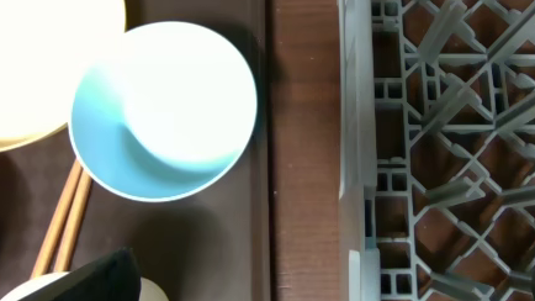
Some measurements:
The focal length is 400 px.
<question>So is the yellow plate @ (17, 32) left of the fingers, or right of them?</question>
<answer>Left.</answer>
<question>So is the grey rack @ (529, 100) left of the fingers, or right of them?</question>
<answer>Right.</answer>
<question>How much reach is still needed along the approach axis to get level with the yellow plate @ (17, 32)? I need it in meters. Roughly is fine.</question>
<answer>0.24 meters.</answer>
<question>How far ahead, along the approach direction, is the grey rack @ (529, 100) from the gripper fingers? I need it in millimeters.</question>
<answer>155 millimeters.</answer>
